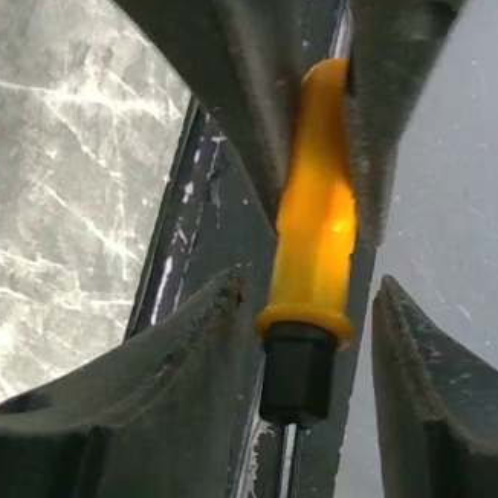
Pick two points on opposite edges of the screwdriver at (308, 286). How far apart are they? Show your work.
Actual size ≈ 1.5 cm
Edges: (272, 285), (347, 288)
Size in the image = sqrt((347 - 272)^2 + (288 - 285)^2) = 75 px
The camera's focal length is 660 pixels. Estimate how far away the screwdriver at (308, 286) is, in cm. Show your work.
Depth = focal length * actual size / size in the image = 660 * 1.5 / 75 = 13.2 cm
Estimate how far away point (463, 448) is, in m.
0.055
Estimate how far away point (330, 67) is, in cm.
15.2
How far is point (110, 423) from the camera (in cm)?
6.6
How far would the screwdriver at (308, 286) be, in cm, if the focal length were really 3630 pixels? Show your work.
Depth = focal length * actual size / size in the image = 3630 * 1.5 / 75 = 72.6 cm
